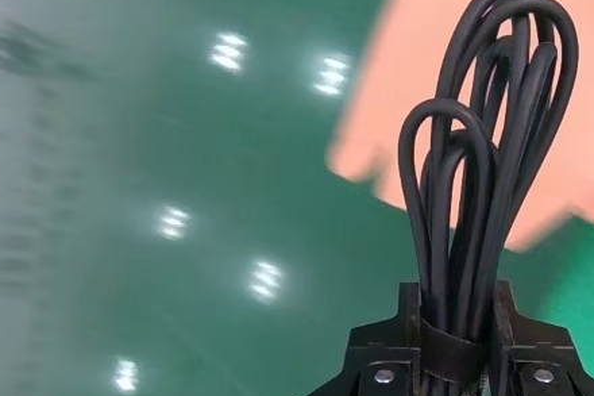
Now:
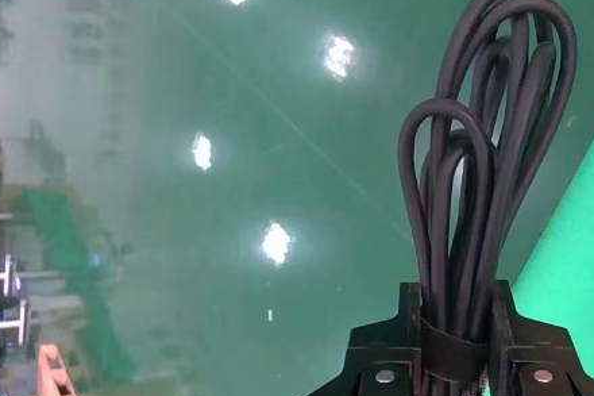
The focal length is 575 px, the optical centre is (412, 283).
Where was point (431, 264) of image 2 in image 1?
on the gripper
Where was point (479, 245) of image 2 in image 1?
on the gripper
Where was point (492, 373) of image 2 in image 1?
on the gripper
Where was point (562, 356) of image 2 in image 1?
on the gripper
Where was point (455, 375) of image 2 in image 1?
on the gripper
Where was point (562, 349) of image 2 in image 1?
on the gripper
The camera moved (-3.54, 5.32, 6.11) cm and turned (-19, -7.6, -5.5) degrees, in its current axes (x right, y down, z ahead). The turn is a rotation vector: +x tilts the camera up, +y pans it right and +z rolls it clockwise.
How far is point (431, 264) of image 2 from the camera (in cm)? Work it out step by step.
Same point in image 1: it moves with the camera, so can't triangulate
Estimated depth: about 14.8 cm
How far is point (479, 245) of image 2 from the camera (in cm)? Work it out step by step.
Same point in image 1: it moves with the camera, so can't triangulate
Estimated depth: about 14.3 cm
